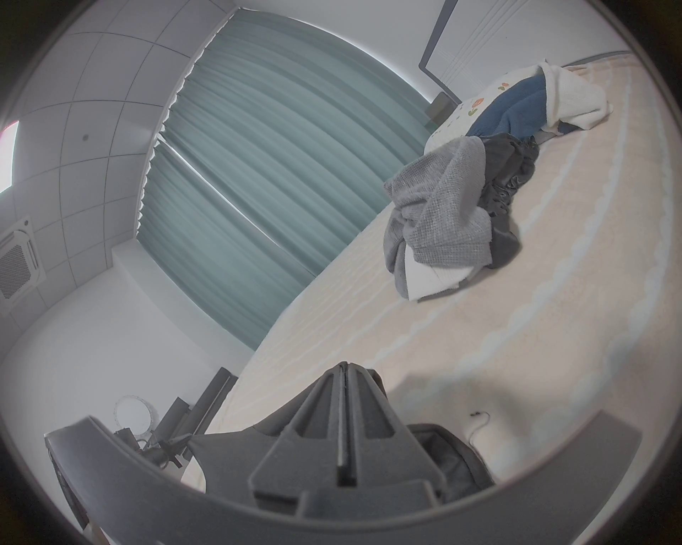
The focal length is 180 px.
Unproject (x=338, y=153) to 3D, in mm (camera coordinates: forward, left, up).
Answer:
(1258, 12, 903)

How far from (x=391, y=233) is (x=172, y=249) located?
8.561 feet

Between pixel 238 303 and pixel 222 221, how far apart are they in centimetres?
97.5

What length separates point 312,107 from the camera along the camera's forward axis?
1108 millimetres

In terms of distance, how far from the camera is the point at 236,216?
60.96 inches

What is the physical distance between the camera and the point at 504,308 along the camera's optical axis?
4.98 inches

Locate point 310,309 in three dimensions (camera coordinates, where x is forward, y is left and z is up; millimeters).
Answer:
(735, 120, -151)

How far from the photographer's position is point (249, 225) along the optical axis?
158.1cm

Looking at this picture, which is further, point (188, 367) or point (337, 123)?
point (188, 367)

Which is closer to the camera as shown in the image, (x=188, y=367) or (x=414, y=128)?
(x=414, y=128)

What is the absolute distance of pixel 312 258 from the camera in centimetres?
165.5

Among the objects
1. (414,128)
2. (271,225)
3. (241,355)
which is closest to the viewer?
(414,128)

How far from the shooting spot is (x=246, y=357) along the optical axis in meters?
2.277

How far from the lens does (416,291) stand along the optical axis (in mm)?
223

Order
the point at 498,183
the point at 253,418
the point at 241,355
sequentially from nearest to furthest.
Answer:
the point at 498,183
the point at 253,418
the point at 241,355

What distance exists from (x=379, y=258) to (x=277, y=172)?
4.288 feet

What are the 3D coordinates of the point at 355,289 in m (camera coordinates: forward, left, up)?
(0.475, -0.039, -0.045)

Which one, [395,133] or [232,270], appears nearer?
[395,133]

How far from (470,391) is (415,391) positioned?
5.3 centimetres

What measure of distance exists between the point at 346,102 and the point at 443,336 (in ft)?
5.329

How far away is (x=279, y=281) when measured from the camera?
1.814 meters

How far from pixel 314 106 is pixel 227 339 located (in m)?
2.826

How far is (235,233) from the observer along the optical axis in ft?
5.339
